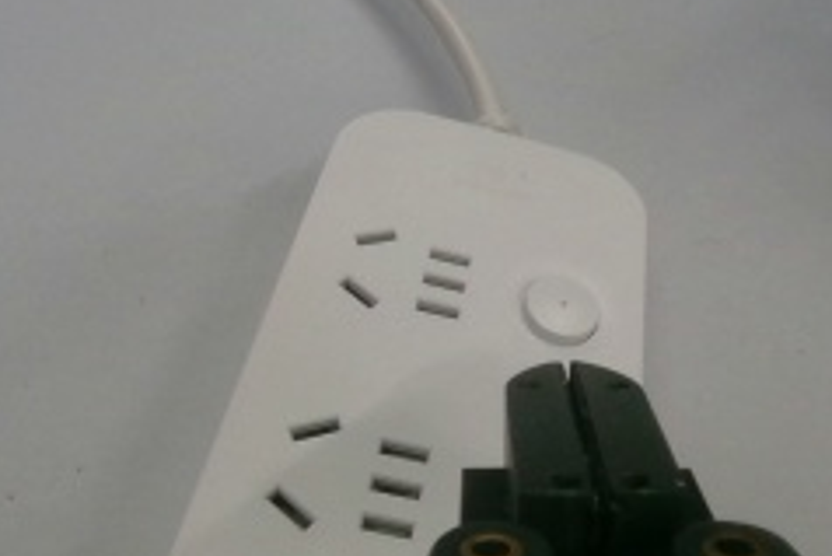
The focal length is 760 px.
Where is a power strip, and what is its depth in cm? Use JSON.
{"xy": [459, 278], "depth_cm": 14.0}
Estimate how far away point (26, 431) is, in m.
0.139
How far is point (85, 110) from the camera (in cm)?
18.5
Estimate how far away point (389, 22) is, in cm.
22.8
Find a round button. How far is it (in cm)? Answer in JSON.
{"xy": [557, 305], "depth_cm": 14.0}
